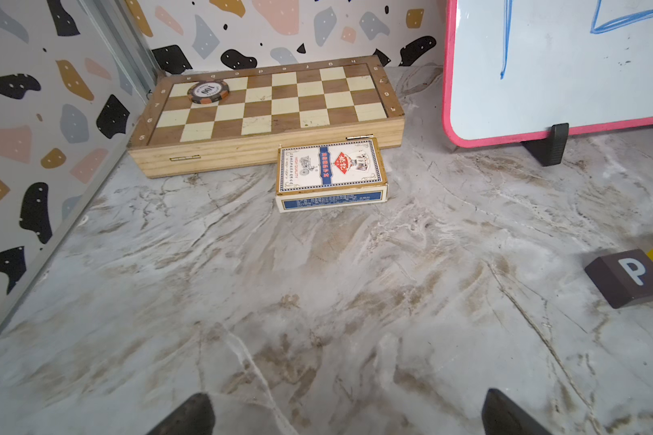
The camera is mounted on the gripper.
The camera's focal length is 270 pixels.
Q: Range to the pink-framed whiteboard at (576, 79)? A rough figure will do.
A: 215 mm
Q: Not the length, the width: how wide is the block at (625, 275)? A rough figure will do.
A: 36 mm
Q: How far is the block at (625, 275) from where the picture was taken? A rough figure will do.
A: 168 mm
